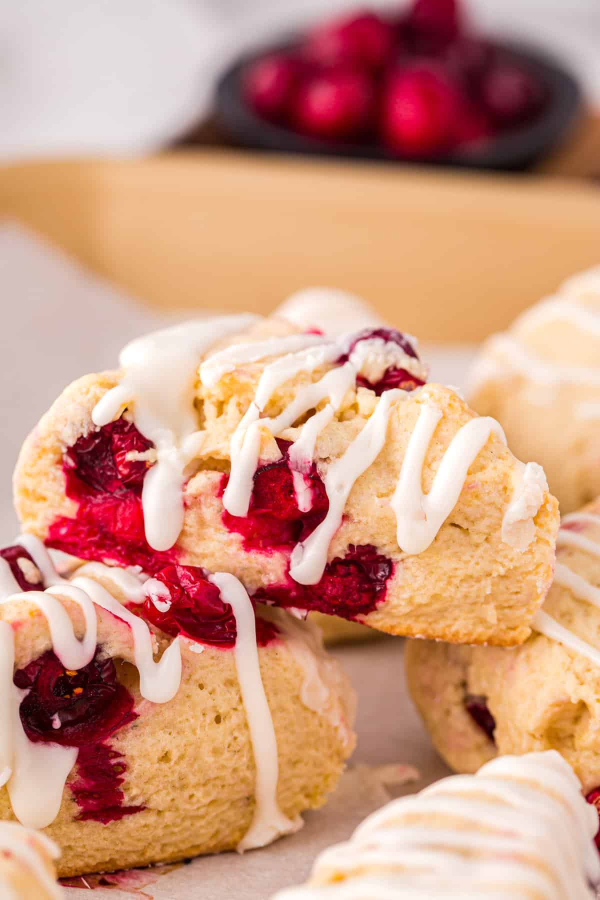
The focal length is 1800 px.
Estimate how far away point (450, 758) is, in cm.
28.9
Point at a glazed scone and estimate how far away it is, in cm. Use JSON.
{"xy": [298, 479], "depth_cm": 25.4}
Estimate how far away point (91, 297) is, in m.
0.46
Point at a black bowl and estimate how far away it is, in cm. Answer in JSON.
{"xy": [478, 156], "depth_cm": 49.3}
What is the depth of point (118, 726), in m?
0.26
